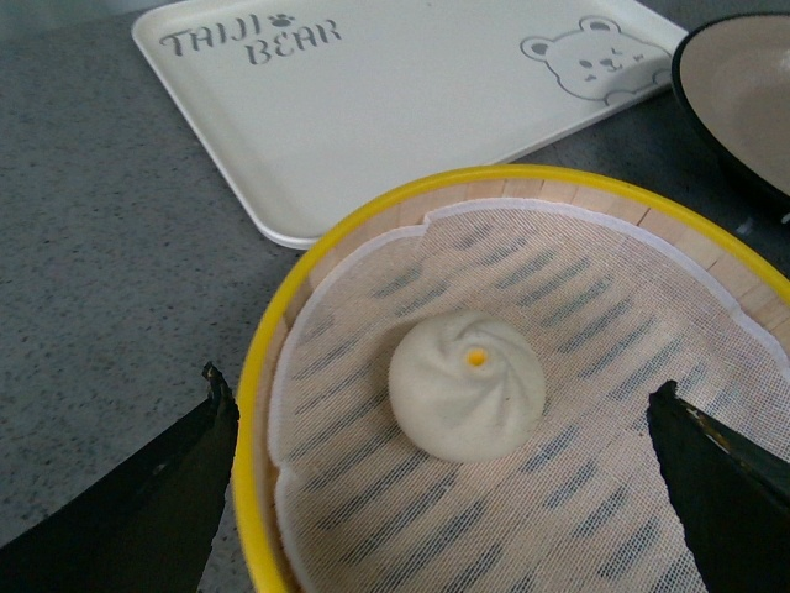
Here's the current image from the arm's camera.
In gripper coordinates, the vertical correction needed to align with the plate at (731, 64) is 44 mm up.
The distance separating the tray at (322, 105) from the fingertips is 286 mm.
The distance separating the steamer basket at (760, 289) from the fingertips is 172 mm.
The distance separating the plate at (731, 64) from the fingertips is 364 mm.
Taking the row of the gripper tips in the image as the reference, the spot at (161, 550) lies below it.
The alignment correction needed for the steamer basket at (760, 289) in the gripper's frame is 140 mm right and 25 mm down.
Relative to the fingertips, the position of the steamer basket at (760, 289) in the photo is higher.
